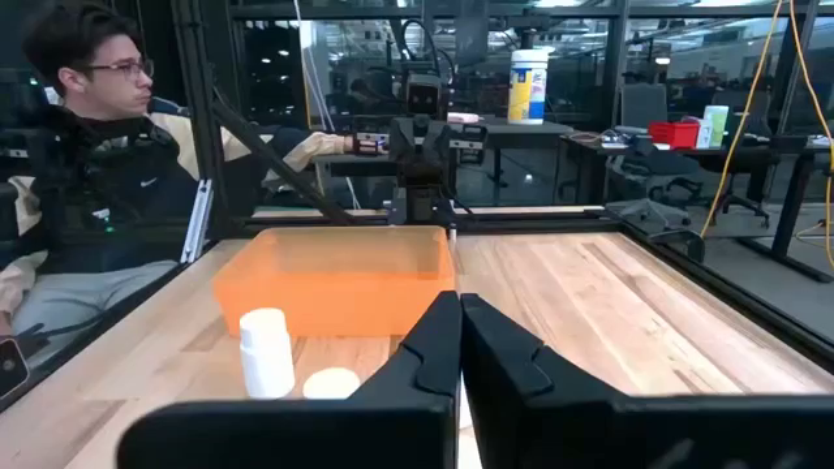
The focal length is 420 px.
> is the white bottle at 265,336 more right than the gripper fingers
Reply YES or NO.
NO
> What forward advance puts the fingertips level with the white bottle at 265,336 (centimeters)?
about 19.3 centimeters
